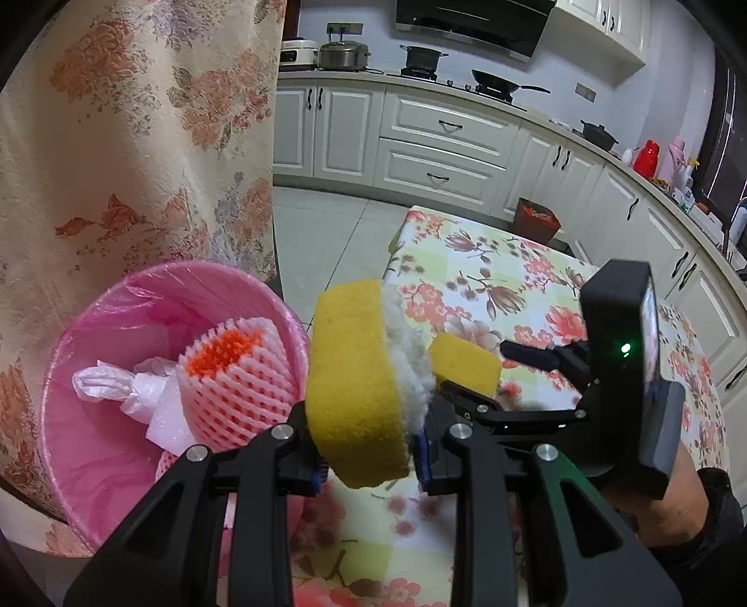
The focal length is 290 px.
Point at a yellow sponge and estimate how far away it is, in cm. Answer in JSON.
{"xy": [354, 405], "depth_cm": 6.8}
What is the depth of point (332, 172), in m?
1.61
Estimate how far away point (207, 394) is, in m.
0.13
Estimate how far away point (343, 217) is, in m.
1.54
